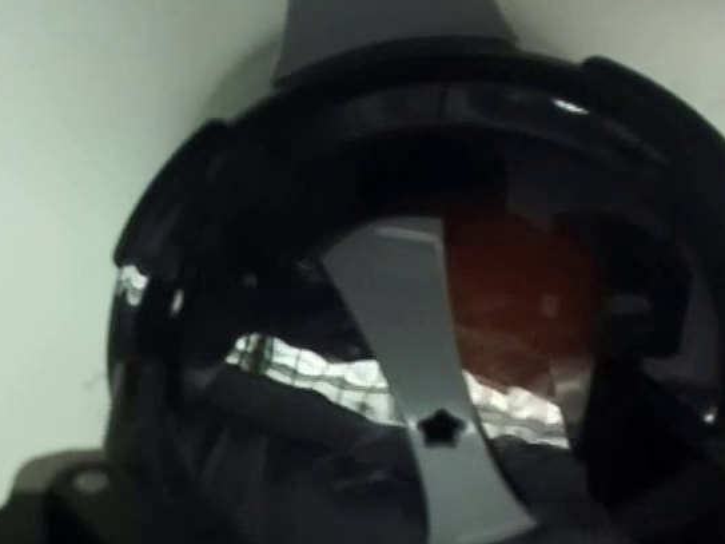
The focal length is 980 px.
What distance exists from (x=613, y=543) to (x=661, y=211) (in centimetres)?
6.2

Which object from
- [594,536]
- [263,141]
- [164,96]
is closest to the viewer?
[263,141]

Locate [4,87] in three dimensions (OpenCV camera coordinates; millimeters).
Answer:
(-89, -46, 233)

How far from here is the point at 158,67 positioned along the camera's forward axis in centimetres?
23.5

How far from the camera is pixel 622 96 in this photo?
0.551 feet

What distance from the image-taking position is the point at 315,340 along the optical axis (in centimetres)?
17.4

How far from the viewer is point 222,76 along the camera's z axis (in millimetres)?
237

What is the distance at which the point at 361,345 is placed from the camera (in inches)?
6.88

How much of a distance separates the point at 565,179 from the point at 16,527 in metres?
0.104

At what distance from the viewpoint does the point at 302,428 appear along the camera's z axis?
0.178 meters

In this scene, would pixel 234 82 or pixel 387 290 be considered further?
pixel 234 82

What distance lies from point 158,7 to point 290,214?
0.088 m

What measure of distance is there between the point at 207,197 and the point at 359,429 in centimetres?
5.0

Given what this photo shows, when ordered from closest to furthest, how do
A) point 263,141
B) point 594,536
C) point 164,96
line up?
point 263,141 < point 594,536 < point 164,96

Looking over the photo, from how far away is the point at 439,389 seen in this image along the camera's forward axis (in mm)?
178

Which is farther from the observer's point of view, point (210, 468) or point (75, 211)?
point (75, 211)

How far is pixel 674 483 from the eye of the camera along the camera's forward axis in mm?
142

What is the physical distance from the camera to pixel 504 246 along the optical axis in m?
0.173

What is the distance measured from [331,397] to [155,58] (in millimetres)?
104

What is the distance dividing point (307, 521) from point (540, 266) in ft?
0.204

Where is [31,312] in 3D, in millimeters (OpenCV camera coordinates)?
(-90, 11, 258)

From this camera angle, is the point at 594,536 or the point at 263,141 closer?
the point at 263,141

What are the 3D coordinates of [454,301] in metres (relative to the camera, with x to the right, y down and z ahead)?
(0.015, 0.005, 0.174)
